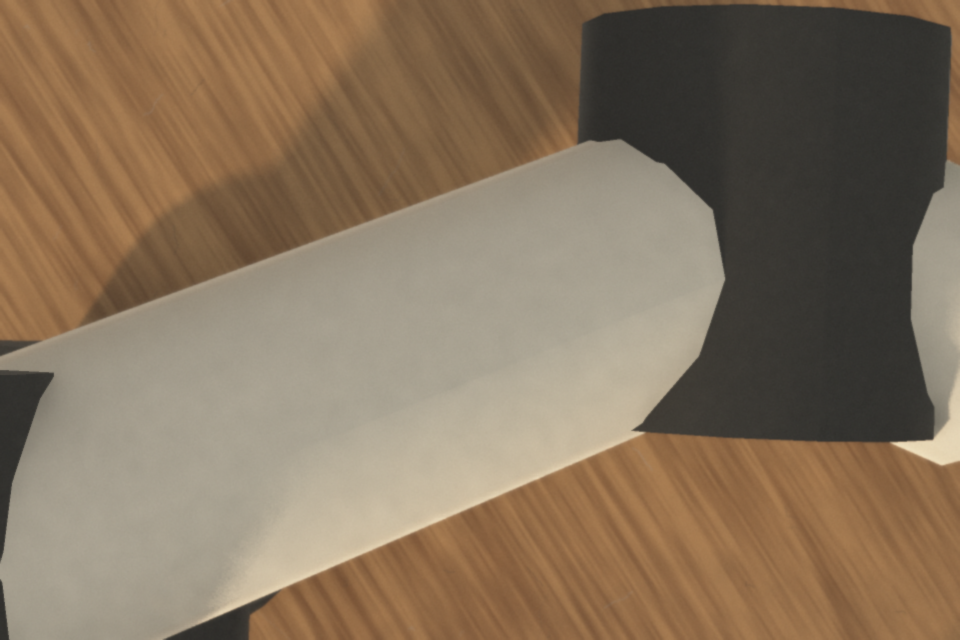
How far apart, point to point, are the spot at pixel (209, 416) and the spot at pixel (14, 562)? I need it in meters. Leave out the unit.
0.052
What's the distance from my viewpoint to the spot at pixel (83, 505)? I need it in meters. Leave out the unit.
0.452
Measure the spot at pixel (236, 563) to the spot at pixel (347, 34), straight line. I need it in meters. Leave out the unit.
0.404
